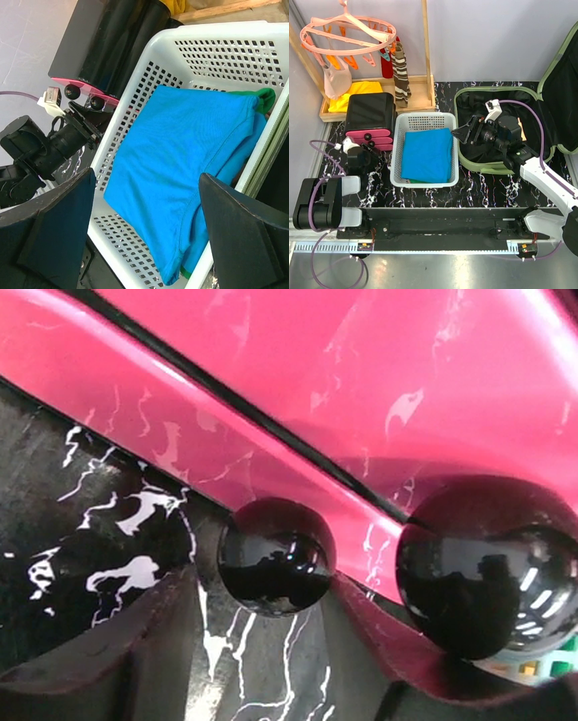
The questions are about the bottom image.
Question: what sideways move puts the gripper in line with the small black knob located at (x=276, y=555)?
Answer: Right: 0.3 cm

Question: What's the depth of the small black knob located at (x=276, y=555) in this frame?
Answer: 11.7 cm

